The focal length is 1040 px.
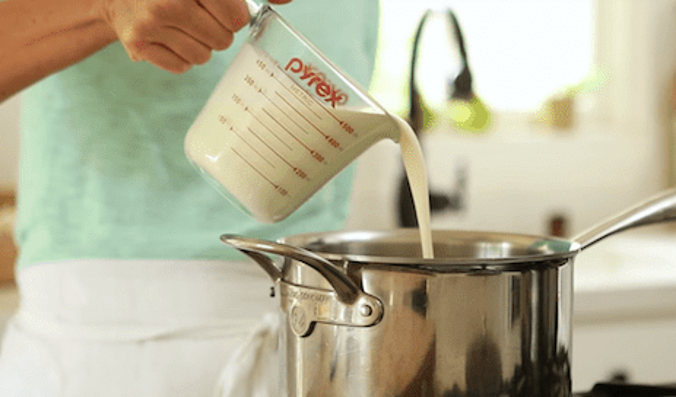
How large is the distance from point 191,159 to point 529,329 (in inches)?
10.8

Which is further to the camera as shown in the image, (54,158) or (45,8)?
(54,158)

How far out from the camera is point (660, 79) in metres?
2.82

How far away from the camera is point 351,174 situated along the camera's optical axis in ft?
3.41

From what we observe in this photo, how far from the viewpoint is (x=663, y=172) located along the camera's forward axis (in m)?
2.82

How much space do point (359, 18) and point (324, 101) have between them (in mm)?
402

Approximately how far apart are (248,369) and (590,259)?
5.58 ft

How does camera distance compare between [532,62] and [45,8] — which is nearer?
[45,8]

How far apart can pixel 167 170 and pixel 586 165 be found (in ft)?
6.28

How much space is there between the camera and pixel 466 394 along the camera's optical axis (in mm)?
551

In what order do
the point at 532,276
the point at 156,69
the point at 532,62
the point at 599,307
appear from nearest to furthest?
the point at 532,276 → the point at 156,69 → the point at 599,307 → the point at 532,62

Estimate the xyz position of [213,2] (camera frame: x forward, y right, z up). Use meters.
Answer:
(0.67, -0.08, 0.13)

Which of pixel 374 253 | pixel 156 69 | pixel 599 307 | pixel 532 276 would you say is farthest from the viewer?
pixel 599 307

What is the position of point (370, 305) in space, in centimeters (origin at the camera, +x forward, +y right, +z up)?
(55, 2, -6)

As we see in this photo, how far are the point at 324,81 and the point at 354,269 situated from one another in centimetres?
15

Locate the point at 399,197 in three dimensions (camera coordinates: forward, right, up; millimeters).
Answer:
(2104, 124, 1)

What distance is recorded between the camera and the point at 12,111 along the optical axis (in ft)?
7.13

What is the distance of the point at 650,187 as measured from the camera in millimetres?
2794

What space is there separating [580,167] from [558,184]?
0.28ft

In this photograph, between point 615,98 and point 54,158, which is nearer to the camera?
point 54,158

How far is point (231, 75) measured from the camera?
683 mm

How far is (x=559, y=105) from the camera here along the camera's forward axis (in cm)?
269

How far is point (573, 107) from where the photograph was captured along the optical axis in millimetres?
2704
